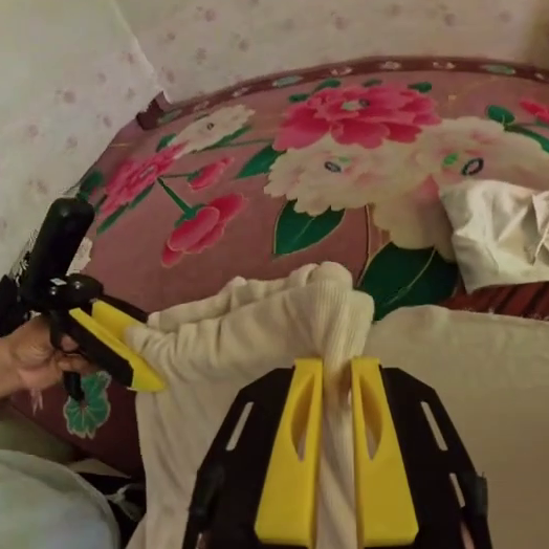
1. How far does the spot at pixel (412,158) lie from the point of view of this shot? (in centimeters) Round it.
65 cm
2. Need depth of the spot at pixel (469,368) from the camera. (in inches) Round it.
10 in
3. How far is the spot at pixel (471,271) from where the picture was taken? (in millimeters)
340 mm
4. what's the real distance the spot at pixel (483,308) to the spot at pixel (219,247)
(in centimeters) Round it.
54 cm
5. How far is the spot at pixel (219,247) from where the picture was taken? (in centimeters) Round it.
67 cm
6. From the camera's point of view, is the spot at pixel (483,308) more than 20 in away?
No
